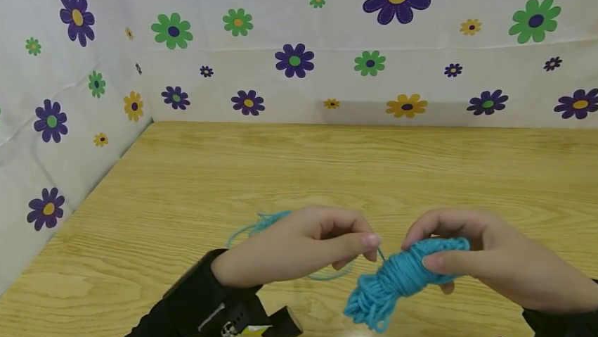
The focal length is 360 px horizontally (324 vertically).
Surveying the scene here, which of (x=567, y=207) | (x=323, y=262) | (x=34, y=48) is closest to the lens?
(x=323, y=262)

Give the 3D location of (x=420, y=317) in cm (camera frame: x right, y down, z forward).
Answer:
(13.3, 18.1, 41.6)

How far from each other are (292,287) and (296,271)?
7.48 inches

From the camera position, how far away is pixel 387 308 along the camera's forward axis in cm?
27.4

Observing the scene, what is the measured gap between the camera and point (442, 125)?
690 mm

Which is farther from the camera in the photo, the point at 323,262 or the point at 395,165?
the point at 395,165

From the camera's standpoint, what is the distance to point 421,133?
691mm

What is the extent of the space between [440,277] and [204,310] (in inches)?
7.05

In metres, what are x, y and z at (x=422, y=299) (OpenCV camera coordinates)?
(0.142, 0.168, 0.435)

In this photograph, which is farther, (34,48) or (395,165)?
(395,165)

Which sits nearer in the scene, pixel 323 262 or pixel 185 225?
pixel 323 262

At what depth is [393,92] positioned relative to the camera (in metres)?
0.640

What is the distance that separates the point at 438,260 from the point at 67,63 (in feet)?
1.957

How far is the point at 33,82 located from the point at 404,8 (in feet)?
1.810

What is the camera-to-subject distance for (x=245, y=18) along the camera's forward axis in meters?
0.582

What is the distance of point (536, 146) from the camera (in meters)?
0.639

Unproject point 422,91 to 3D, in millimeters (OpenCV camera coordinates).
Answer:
(215, -150, 632)

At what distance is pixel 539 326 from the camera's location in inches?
11.39

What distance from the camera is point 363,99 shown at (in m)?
0.660

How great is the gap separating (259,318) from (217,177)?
363 millimetres

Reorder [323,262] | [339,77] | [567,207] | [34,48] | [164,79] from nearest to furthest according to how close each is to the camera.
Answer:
[323,262], [34,48], [567,207], [339,77], [164,79]

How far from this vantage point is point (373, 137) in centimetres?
68.5

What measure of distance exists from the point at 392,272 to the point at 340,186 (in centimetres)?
30.9
